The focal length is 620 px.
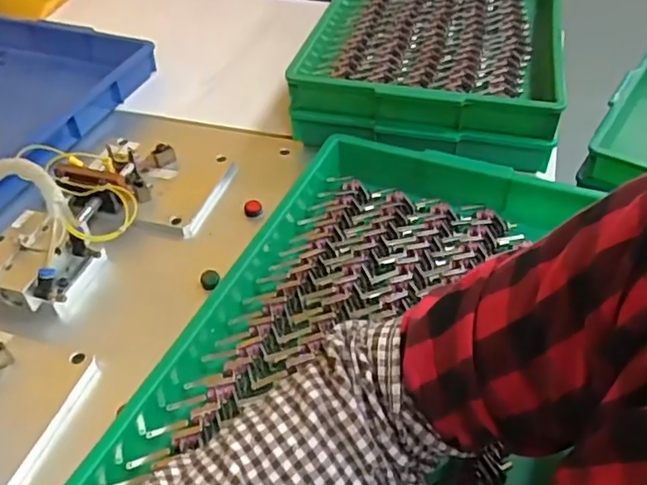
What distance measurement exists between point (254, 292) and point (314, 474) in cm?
23.1

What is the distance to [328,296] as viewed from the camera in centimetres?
51.5

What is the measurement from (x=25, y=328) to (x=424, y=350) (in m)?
0.370

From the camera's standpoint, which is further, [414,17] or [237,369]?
[414,17]

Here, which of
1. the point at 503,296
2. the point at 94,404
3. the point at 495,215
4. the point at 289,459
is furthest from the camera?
the point at 495,215

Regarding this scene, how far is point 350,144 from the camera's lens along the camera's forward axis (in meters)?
0.626

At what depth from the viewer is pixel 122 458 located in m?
0.419

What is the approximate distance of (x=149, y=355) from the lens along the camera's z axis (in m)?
0.519

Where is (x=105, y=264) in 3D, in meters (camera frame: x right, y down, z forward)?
(-0.199, 0.020, 0.582)

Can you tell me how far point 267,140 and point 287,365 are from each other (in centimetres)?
32.0

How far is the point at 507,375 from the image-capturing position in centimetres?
28.3

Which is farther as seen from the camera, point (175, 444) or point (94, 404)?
point (94, 404)

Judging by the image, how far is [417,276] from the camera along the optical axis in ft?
1.728

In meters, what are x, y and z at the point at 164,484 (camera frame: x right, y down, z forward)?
(-0.083, 0.127, 0.331)

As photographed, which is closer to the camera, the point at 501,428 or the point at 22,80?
the point at 501,428

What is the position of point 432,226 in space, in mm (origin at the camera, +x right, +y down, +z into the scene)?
(101, -15, 568)

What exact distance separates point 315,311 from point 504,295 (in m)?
0.234

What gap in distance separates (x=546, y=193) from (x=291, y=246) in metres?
0.239

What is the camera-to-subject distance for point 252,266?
0.530 m

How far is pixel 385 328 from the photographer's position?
0.351 metres

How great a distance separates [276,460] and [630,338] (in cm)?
18.4

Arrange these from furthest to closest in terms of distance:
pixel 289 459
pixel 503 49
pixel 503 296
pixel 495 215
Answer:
pixel 503 49
pixel 495 215
pixel 289 459
pixel 503 296

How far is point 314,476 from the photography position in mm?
319
